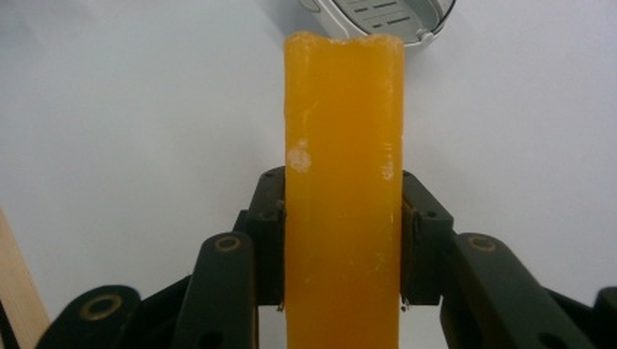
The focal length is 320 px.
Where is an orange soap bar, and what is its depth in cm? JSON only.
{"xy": [344, 74], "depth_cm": 8.0}
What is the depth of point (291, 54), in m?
0.081
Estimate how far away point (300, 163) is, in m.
0.083
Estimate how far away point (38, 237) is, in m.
0.205
